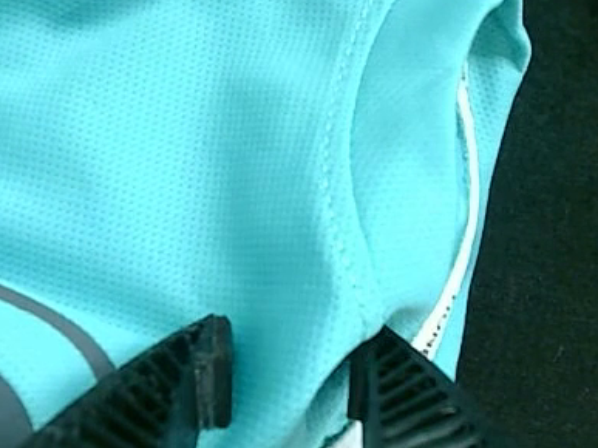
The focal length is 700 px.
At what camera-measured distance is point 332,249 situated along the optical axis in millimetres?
126

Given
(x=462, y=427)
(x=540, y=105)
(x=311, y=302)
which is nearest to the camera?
(x=462, y=427)

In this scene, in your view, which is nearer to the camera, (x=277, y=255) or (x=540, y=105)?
(x=277, y=255)

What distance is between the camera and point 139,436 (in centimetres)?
9.8

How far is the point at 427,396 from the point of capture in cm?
10.7

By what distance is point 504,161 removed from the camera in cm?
18.4

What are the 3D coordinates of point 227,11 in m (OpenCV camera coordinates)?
(-0.014, -0.043, 0.142)

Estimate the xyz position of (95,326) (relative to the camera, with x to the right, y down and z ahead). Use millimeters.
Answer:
(-40, 20, 136)

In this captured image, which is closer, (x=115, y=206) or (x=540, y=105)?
(x=115, y=206)

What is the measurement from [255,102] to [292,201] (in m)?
0.022

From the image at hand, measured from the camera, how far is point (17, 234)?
135mm

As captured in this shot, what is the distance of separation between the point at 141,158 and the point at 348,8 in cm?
5.0

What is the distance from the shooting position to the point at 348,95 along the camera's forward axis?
13.3 cm

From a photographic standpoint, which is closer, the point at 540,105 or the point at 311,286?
the point at 311,286

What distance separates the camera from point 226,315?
13.7cm

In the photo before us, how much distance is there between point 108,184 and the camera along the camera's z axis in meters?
0.137

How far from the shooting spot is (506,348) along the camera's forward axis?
0.191 m

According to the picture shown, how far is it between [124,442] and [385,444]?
0.036 meters

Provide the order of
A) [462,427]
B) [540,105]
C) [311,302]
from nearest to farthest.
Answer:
[462,427], [311,302], [540,105]

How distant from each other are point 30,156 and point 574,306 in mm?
141

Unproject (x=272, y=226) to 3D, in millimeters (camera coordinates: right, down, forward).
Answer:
(-5, 0, 134)

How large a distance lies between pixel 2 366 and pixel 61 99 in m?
0.053
